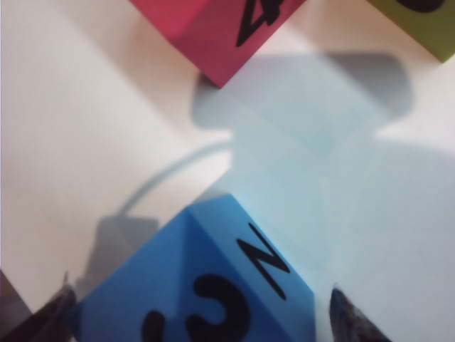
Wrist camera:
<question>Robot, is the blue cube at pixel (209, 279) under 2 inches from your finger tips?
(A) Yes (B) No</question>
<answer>A</answer>
